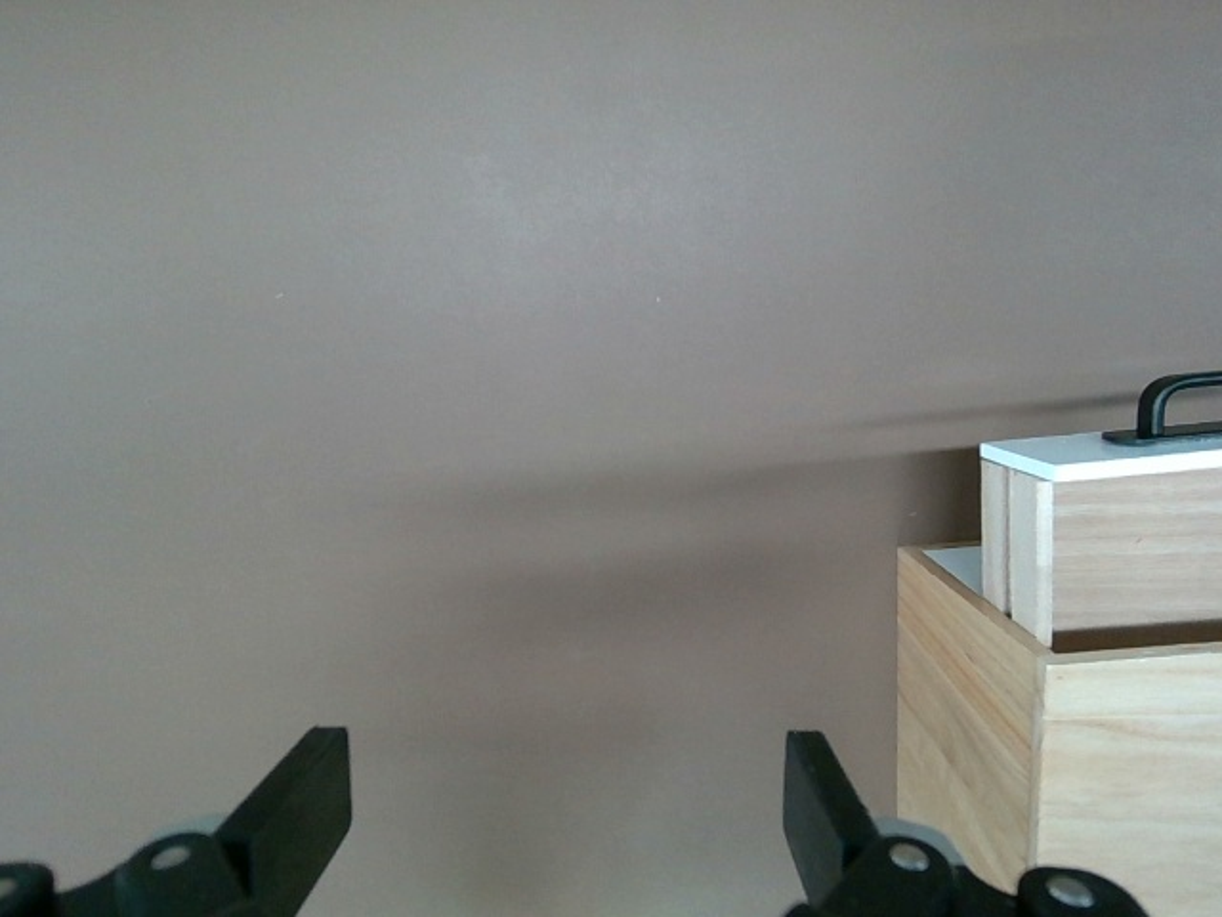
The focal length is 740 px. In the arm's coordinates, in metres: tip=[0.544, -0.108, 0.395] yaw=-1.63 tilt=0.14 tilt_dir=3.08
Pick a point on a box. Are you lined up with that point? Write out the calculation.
Box: at (1127, 765)
Spot straight below the gripper: (603, 430)
Error right in the image ≈ 0.284 m
Error up in the image ≈ -0.152 m
Image right, in the arm's axes = (cos(yaw), sin(yaw)) = (cos(-1.63), sin(-1.63)) = (-0.059, -0.998)
Image up, in the arm's axes = (-sin(yaw), cos(yaw)) = (0.998, -0.059)
Move = error right · image right + error up · image up = 0.284 · (-0.059, -0.998) + (-0.152) · (0.998, -0.059) = (-0.168, -0.274) m
New position = tip + move = (0.544, -0.108) + (-0.168, -0.274) = (0.376, -0.382) m
Length of the move = √((-0.168)² + (-0.274)²) = 0.321 m
Lined up (within 0.02 m)? 0.321 ≥ 0.02, so no
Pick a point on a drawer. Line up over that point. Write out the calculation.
Drawer: at (1127, 537)
Spot straight below the gripper: (603, 430)
Error right in the image ≈ 0.292 m
Error up in the image ≈ -0.036 m
Image right, in the arm's axes = (cos(yaw), sin(yaw)) = (cos(-1.63), sin(-1.63)) = (-0.059, -0.998)
Image up, in the arm's axes = (-sin(yaw), cos(yaw)) = (0.998, -0.059)
Move = error right · image right + error up · image up = 0.292 · (-0.059, -0.998) + (-0.036) · (0.998, -0.059) = (-0.053, -0.289) m
New position = tip + move = (0.544, -0.108) + (-0.053, -0.289) = (0.491, -0.397) m
Length of the move = √((-0.053)² + (-0.289)²) = 0.294 m
Already lined up (within 0.02 m)? 0.294 ≥ 0.02, so no
